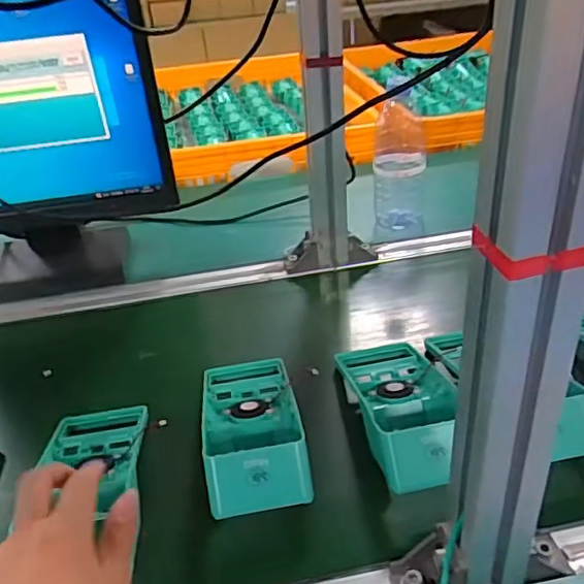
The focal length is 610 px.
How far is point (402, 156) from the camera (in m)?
0.789
